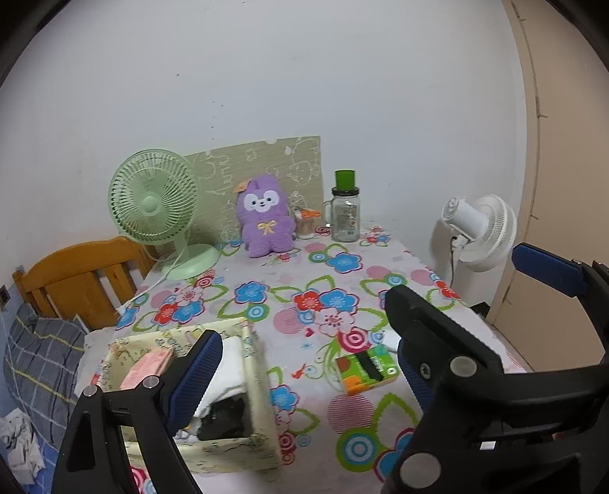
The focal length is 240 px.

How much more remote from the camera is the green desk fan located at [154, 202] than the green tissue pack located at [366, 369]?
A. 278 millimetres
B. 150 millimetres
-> B
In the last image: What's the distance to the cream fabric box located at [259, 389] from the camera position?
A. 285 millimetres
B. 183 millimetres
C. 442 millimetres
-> B
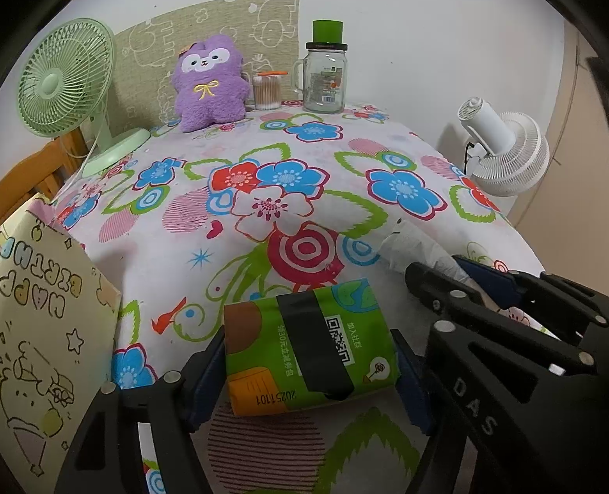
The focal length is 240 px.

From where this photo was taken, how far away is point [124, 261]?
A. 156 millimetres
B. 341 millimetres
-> A
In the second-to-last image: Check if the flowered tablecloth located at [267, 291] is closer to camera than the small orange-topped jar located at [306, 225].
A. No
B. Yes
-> B
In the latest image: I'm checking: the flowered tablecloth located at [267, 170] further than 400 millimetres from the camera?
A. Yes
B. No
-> B
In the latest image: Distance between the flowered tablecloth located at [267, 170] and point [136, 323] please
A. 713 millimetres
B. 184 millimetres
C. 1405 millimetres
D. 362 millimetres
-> B
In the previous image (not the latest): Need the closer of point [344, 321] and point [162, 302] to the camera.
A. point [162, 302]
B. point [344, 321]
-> B
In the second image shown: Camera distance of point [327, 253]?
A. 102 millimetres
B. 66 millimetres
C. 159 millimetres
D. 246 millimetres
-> C
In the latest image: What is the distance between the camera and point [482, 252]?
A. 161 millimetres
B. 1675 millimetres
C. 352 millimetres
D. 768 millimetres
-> A
